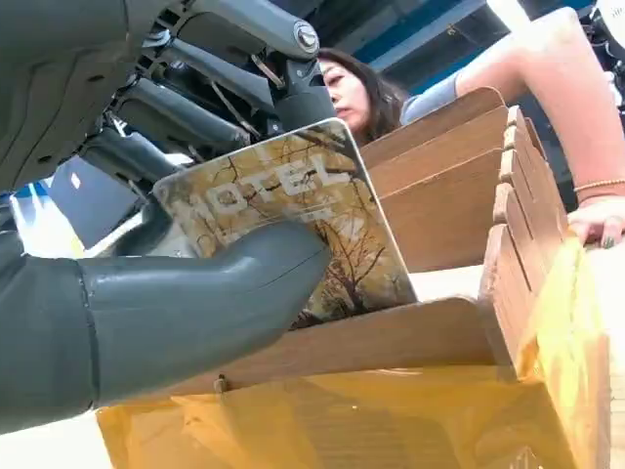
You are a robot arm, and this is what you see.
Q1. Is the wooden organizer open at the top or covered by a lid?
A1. The wooden organizer is open at the top.

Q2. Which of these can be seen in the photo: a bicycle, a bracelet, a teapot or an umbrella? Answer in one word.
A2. Bracelet

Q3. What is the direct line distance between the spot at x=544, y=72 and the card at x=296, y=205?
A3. 49.8 cm.

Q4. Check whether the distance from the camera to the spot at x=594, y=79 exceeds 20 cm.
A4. Yes.

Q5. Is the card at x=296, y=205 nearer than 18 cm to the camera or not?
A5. Yes.

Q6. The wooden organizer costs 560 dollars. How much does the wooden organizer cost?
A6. 560 dollars

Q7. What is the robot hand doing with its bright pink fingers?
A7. Holding a card, but its fingers are dark grey.

